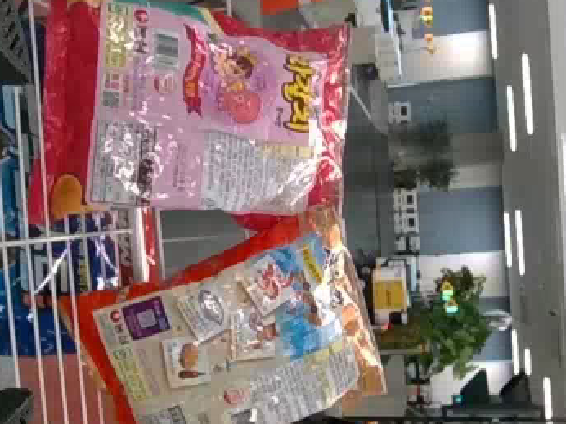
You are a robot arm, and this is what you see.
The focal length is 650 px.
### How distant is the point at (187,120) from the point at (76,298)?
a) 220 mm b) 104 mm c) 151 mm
c) 151 mm

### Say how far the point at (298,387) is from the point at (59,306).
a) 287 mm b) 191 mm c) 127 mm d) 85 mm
b) 191 mm

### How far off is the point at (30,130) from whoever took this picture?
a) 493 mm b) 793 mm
a) 493 mm

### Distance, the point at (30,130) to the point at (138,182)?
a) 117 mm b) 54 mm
a) 117 mm

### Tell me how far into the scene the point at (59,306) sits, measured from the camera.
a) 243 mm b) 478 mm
b) 478 mm

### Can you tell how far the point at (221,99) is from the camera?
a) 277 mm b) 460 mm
b) 460 mm

